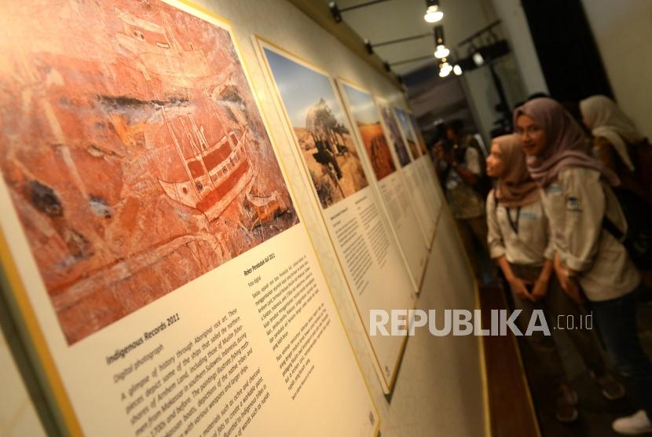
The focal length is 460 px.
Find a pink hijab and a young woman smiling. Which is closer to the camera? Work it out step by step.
Pink hijab: at (559, 143), depth ≈ 200.7 cm
Young woman smiling: at (536, 272), depth ≈ 232.6 cm
Comparison: 200.7 < 232.6
Closer: pink hijab
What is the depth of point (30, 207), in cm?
66.6
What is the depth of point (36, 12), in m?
0.726
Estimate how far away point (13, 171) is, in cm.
66.2
